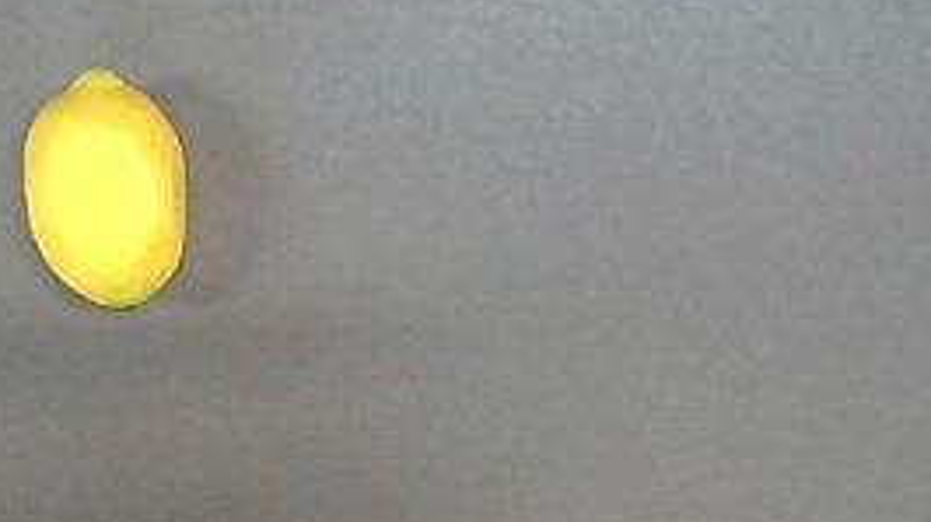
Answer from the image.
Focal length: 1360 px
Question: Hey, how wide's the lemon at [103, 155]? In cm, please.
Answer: roughly 5.9cm

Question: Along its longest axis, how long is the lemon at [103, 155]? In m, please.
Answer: I'd say 0.091m.

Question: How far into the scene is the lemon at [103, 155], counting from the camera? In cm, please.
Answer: Looks like 50.2cm.

